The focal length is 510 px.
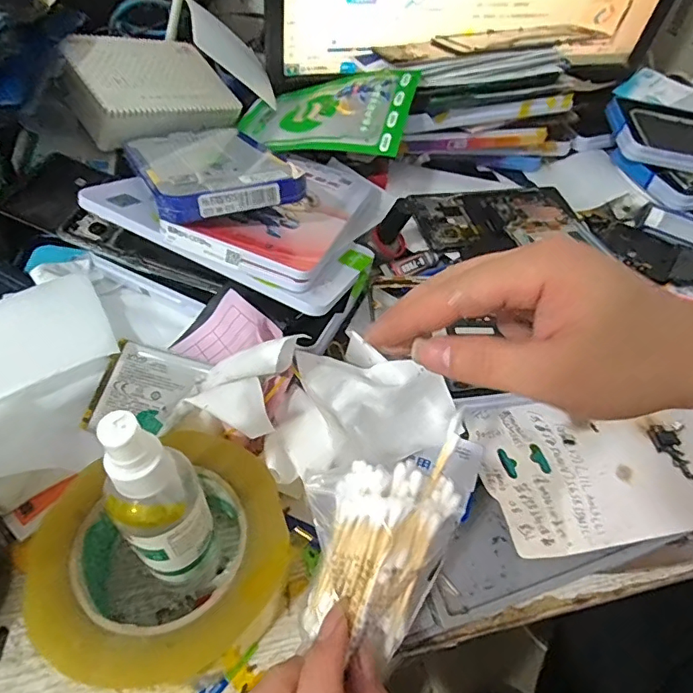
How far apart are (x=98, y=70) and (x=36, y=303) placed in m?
0.20

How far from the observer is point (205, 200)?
301 millimetres

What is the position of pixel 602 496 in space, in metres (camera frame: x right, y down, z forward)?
(0.159, 0.094, 0.317)

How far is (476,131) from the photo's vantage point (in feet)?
1.57

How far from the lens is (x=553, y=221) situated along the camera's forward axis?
1.499 feet

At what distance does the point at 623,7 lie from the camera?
1.760 ft

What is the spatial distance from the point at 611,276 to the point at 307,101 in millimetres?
350

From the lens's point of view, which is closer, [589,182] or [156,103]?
[156,103]

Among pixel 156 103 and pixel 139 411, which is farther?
pixel 156 103

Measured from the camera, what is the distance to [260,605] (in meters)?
0.24

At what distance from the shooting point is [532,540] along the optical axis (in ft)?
0.97

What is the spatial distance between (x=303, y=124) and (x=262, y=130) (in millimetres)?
42

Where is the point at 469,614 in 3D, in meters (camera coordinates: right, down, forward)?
(0.068, 0.148, 0.281)

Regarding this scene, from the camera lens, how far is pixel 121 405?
329mm

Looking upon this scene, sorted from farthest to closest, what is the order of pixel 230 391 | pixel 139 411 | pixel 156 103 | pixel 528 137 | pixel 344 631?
pixel 528 137
pixel 156 103
pixel 139 411
pixel 230 391
pixel 344 631

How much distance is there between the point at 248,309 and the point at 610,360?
8.51 inches

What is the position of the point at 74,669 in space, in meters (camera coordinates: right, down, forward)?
(-0.116, 0.137, 0.216)

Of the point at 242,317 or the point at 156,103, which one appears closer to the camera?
the point at 242,317

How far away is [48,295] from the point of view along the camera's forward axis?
0.35 meters

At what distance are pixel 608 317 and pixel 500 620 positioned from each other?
186 mm

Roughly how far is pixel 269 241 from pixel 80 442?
0.568ft

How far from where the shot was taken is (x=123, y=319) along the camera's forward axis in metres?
0.35

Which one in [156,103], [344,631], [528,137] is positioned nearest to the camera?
[344,631]
